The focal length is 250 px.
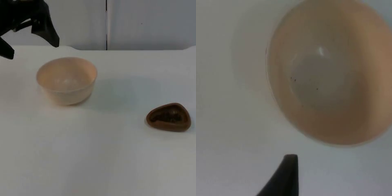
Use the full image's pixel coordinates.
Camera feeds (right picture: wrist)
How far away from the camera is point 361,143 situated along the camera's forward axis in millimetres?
242

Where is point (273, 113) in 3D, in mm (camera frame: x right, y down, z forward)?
(-23, 17, 283)

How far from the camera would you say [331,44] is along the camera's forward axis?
0.31 metres

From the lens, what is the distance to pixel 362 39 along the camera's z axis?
0.932 ft

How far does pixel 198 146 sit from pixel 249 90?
76 millimetres

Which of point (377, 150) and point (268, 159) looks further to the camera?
point (377, 150)

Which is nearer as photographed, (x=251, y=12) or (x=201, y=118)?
(x=201, y=118)

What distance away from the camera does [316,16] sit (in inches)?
10.60

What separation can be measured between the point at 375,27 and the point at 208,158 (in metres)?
0.22

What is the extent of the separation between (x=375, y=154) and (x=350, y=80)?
0.10 metres

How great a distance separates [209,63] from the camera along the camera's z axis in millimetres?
271

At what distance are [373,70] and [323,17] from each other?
83 mm

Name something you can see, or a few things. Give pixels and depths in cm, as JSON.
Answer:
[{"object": "bowl", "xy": [336, 74], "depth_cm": 30.9}]

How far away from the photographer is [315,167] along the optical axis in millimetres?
287

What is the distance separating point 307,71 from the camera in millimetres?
299

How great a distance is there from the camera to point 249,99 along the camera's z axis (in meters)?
0.28

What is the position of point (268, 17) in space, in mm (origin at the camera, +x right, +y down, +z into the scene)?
(-30, -94, 297)

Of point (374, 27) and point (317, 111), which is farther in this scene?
point (317, 111)
